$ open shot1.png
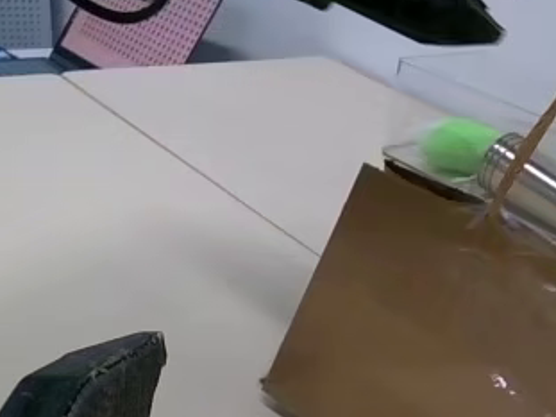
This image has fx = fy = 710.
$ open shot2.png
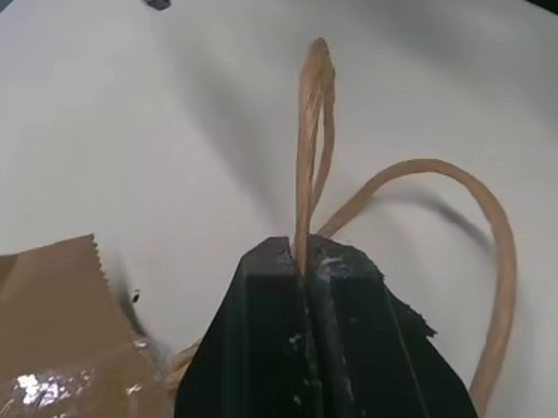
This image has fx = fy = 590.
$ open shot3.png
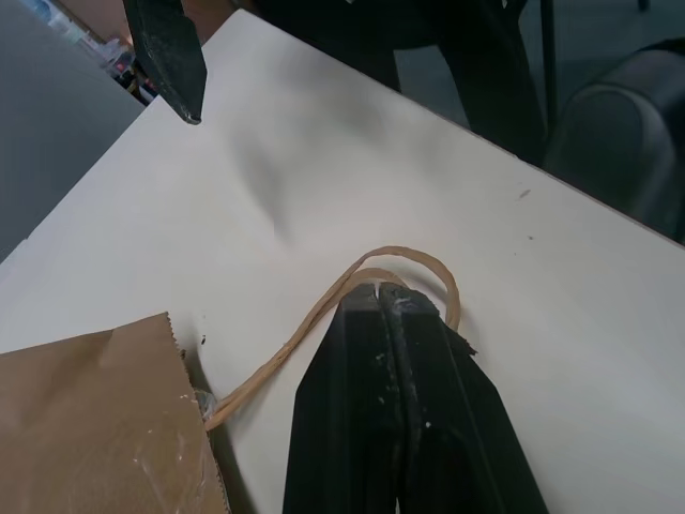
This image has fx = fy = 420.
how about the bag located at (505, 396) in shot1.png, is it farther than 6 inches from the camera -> Yep
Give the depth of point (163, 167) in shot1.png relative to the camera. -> It's roughly 22.3 inches from the lens.
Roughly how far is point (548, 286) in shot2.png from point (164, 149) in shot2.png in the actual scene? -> Roughly 6.2 inches in a straight line.
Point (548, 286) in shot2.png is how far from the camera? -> About 5.0 inches.
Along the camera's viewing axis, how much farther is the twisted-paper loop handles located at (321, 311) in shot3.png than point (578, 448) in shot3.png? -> That's about 2.4 inches.
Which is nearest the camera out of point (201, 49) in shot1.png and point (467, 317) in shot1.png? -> Point (467, 317) in shot1.png is in front.
